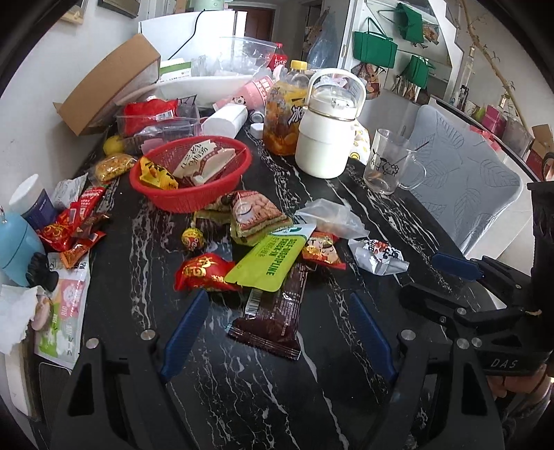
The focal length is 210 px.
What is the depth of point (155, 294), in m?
0.195
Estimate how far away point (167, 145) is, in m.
0.305
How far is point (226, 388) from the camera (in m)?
0.146
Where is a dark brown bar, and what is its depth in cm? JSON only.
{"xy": [277, 311], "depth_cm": 17.7}
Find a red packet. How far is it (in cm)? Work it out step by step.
Position in the image: (202, 271)
Edge pixels: (207, 252), (207, 289)
Span in the image = 289 - 252 = 37 px
Physical span ~ 3.5 cm
Distance = focal length * physical span / span in the image = 210 * 3.5 / 37 = 19.9 cm
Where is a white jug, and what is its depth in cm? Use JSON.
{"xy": [327, 138], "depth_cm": 30.5}
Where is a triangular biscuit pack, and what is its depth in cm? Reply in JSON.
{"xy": [256, 214], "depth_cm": 22.4}
